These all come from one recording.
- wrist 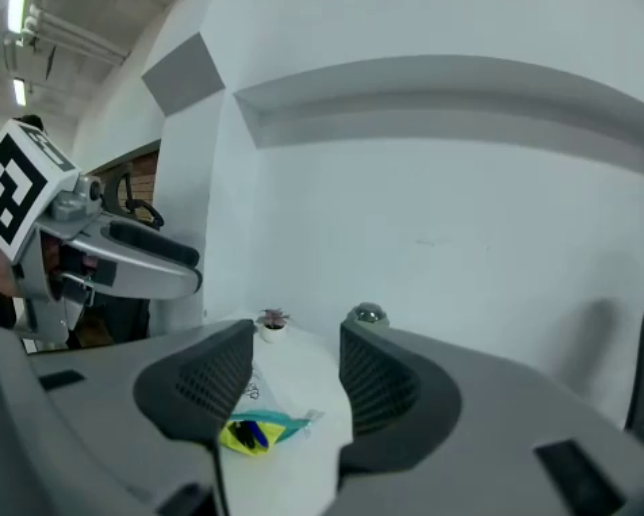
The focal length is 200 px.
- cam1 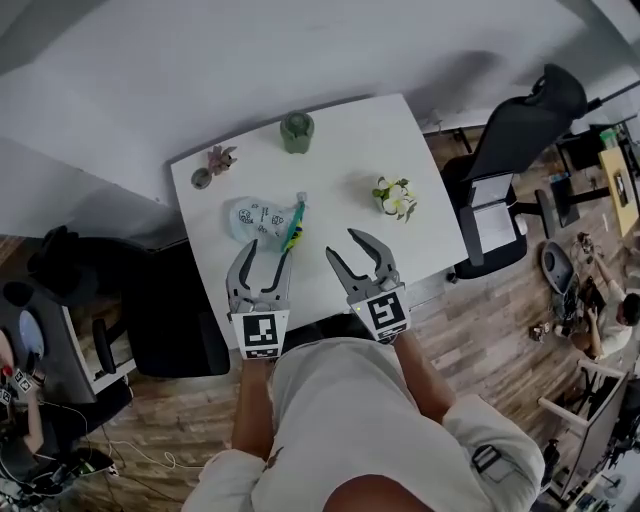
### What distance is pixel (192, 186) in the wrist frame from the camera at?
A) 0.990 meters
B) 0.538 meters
B

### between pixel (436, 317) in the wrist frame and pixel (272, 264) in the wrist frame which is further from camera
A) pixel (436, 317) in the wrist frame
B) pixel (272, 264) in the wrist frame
B

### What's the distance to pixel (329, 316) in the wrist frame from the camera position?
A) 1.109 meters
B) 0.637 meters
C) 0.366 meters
B

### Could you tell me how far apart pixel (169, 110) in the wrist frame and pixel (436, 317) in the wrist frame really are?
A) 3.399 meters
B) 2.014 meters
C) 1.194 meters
C

